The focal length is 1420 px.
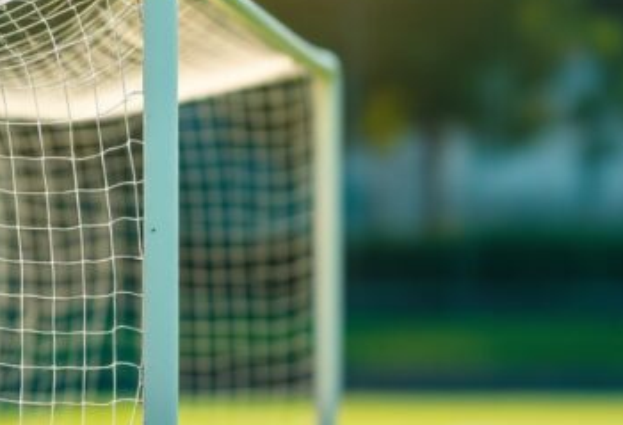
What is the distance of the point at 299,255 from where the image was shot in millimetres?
23733

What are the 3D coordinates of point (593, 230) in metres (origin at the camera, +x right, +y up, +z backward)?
(5.92, -0.36, -29.50)

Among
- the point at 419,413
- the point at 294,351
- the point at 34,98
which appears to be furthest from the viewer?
the point at 294,351

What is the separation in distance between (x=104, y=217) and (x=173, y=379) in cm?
1339

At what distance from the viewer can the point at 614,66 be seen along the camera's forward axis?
36.8 m

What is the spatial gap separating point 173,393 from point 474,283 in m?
23.8

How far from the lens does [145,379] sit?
209 inches

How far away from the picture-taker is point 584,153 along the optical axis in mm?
39223

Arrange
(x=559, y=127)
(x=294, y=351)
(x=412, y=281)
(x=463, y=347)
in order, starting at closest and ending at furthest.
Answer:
(x=294, y=351), (x=463, y=347), (x=412, y=281), (x=559, y=127)

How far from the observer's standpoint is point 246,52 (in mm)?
8657

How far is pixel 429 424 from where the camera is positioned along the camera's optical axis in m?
14.3

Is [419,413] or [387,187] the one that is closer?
[419,413]

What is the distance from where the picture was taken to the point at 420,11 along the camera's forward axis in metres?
32.1

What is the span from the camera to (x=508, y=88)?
1337 inches

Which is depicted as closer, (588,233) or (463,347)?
(463,347)

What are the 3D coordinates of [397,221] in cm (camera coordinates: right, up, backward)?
(202, -21, -3331)

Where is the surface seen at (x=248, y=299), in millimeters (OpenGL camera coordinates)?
(-1065, -1481, -24203)

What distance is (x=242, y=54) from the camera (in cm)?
867

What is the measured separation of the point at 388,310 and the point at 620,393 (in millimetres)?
8150

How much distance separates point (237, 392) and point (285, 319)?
352cm

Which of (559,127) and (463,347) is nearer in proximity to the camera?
(463,347)

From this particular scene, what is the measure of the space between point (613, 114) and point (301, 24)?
11211 millimetres

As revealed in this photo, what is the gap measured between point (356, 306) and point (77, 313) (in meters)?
10.9
